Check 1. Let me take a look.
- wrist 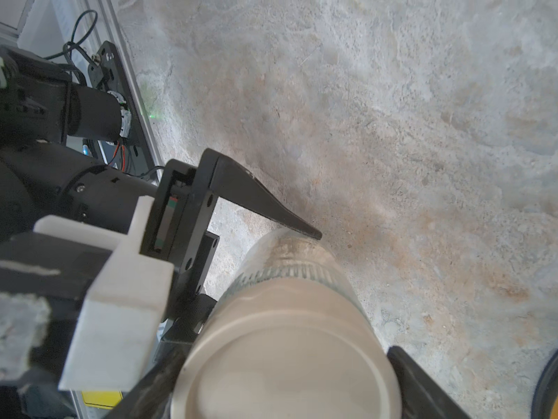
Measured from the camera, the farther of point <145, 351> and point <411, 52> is point <411, 52>.
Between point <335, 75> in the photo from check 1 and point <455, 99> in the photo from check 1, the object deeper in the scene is point <335, 75> in the photo from check 1.
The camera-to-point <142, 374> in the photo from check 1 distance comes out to 76 mm.
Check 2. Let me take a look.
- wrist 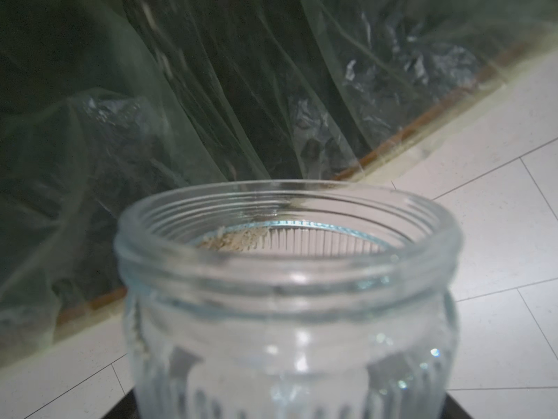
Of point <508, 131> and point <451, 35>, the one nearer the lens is point <451, 35>.
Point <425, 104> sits 111 mm from the camera.
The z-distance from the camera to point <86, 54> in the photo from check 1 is 370 mm.
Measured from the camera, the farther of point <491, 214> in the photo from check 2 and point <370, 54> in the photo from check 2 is point <491, 214> in the photo from check 2.
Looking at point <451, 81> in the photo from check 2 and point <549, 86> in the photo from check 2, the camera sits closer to point <451, 81> in the photo from check 2.
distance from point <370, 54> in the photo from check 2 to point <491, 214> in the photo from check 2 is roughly 293 mm
